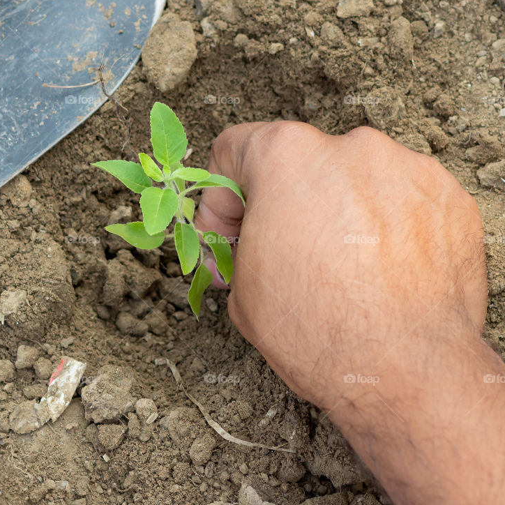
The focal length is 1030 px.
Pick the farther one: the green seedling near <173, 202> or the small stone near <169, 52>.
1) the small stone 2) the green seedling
1) the small stone

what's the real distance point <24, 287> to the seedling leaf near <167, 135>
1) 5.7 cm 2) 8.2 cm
2) 8.2 cm

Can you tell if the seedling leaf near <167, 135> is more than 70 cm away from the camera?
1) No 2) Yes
1) No

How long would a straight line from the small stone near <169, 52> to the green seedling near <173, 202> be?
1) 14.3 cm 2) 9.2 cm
2) 9.2 cm

